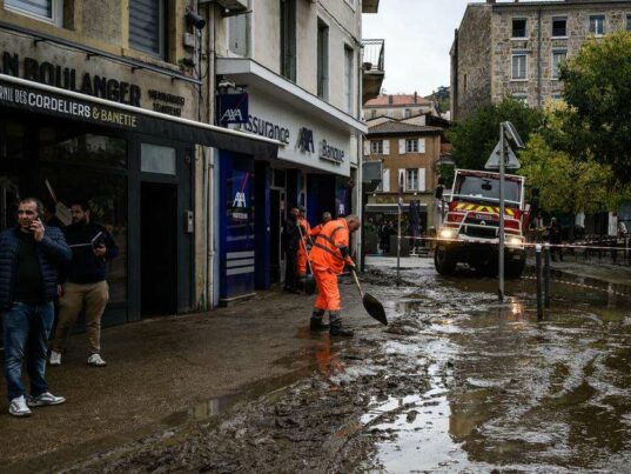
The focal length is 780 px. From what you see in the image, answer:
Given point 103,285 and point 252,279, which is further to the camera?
point 252,279

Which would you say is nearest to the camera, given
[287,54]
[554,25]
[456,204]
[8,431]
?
[8,431]

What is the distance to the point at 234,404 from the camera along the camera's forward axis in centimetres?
628

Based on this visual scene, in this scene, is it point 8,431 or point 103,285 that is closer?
point 8,431

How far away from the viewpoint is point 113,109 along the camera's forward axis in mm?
8326

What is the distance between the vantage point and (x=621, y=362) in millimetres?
7933

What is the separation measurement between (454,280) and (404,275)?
6.36ft

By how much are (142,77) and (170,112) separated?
2.49ft

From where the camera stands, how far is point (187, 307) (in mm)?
12317

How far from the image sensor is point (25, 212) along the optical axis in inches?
236

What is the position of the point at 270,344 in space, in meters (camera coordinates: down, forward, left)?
(1.28, 9.36, 0.53)

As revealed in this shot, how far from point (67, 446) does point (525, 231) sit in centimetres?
1759

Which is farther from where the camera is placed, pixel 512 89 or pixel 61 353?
pixel 512 89

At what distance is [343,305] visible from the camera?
13530 millimetres

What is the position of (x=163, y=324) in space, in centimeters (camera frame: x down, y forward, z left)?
(122, 1107, 213)

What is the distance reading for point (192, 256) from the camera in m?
12.4

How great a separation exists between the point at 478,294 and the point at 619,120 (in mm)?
13195

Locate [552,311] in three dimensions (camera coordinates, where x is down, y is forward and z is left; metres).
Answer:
(1.20, 12.49, -3.85)

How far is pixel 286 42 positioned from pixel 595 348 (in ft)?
35.6

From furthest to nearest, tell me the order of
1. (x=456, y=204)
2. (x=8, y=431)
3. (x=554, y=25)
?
(x=554, y=25), (x=456, y=204), (x=8, y=431)

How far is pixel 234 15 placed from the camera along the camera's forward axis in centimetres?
1391

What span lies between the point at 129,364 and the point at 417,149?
59.3 metres

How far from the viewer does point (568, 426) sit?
5.49 metres
